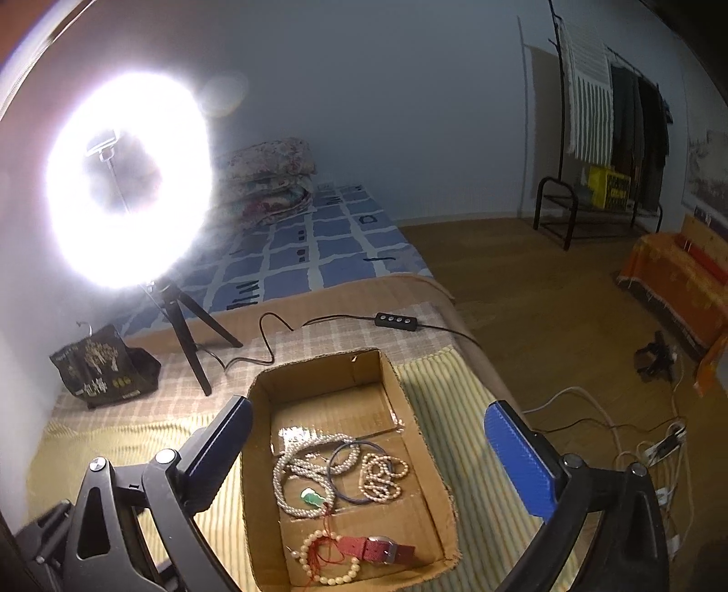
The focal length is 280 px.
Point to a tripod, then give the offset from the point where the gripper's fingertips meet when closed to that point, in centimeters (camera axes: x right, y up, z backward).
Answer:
(183, 329), offset (-28.1, 1.6, -23.6)

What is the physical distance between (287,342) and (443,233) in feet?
4.430

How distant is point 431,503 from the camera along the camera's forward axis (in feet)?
0.744

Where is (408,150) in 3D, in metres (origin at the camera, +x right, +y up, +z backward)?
(0.243, 0.960, -1.401)

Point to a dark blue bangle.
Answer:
(349, 473)

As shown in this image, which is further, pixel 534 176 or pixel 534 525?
pixel 534 176

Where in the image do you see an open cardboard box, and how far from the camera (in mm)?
[255,460], 256 mm

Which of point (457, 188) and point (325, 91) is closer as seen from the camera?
point (325, 91)

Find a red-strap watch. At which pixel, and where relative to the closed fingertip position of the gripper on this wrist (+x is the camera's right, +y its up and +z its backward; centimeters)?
(378, 546), offset (0.9, -14.5, -3.7)

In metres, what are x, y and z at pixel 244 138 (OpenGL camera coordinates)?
(-0.648, 0.948, -1.172)

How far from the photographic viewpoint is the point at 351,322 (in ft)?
1.592

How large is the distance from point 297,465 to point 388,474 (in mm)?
103

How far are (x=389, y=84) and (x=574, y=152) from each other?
3.712ft

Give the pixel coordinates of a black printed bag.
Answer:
[103, 368]

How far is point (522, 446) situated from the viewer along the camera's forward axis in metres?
0.076

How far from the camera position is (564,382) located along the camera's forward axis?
2.232 ft

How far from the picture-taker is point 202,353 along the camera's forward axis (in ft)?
1.516

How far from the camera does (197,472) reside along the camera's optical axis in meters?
0.066

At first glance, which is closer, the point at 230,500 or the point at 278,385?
the point at 230,500

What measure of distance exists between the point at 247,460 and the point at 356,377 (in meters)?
0.173

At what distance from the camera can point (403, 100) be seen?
3.955 feet

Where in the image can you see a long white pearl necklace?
(290, 473)

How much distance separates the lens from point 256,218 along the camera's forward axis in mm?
1017
